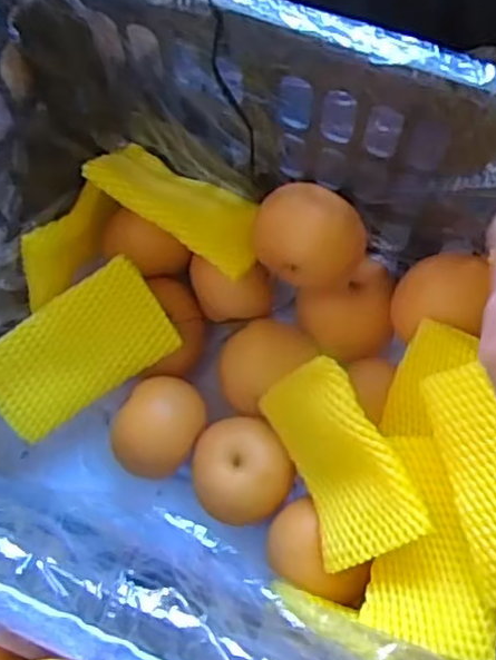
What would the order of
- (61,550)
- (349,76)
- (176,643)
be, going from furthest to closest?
(349,76), (61,550), (176,643)

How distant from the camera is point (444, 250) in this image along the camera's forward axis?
0.54m

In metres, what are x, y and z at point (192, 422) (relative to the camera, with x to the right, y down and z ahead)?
(-0.044, 0.073, 0.554)

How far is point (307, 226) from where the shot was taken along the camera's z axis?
0.52 metres

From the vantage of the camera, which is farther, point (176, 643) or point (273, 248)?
point (273, 248)

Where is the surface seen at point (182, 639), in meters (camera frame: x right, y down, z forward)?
(-0.030, 0.139, 0.312)

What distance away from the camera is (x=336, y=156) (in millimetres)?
508

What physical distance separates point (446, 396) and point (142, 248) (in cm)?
27.1

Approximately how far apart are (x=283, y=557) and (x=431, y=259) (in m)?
0.25

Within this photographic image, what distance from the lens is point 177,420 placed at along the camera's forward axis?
55.0cm

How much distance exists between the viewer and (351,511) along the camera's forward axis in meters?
0.49

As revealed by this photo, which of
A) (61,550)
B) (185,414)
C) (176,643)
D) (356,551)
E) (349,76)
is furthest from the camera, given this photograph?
(185,414)

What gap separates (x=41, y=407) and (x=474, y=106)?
368 millimetres

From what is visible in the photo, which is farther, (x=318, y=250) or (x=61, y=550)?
(x=318, y=250)

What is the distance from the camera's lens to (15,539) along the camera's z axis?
0.34 meters

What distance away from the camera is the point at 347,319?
1.879 feet

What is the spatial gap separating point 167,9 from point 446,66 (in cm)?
16.7

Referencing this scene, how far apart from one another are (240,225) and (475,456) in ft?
0.84

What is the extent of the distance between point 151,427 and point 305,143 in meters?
0.24

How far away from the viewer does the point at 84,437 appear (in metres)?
0.61

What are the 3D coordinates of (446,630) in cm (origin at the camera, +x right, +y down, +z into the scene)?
(12.5, 18.9, 44.0)

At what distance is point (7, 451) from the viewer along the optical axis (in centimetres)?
58.2

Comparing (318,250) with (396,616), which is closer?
(396,616)
